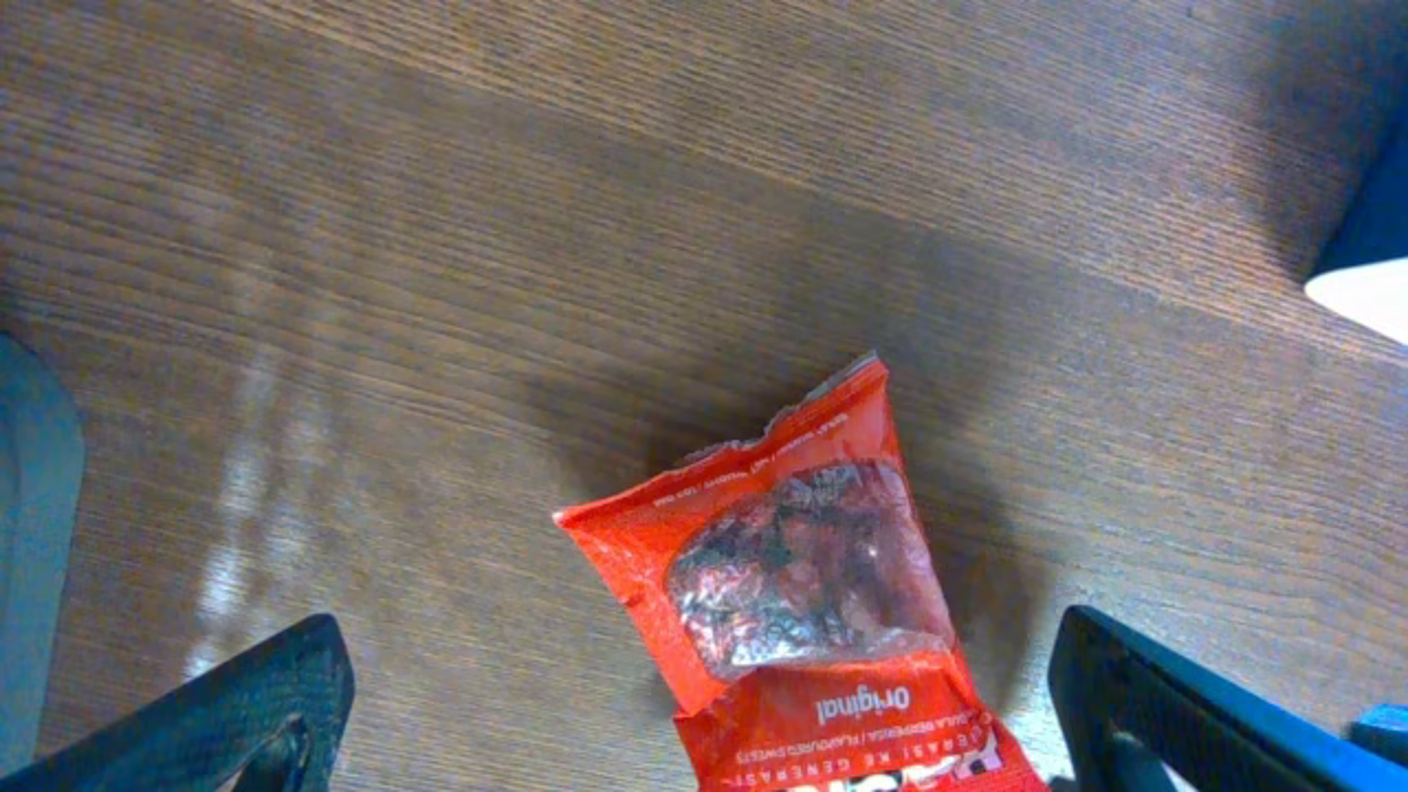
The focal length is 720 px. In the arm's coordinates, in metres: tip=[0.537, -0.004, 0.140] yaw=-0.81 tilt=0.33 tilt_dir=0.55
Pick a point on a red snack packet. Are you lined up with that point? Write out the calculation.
Red snack packet: at (760, 551)
Spot straight below the gripper: (671, 439)
Error right in the image ≈ 0.025 m
Error up in the image ≈ -0.027 m
Image right, in the arm's axes = (cos(yaw), sin(yaw)) = (cos(-0.81), sin(-0.81)) = (0.689, -0.724)
Image up, in the arm's axes = (-sin(yaw), cos(yaw)) = (0.724, 0.689)
Move = error right * image right + error up * image up = 0.025 * (0.689, -0.724) + (-0.027) * (0.724, 0.689) = (-0.002, -0.037) m
New position = tip + move = (0.537, -0.004) + (-0.002, -0.037) = (0.535, -0.041) m
Length of the move = sqrt((-0.002)^2 + (-0.037)^2) = 0.037 m
Lined up (within 0.02 m)? 0.037 >= 0.02, so no
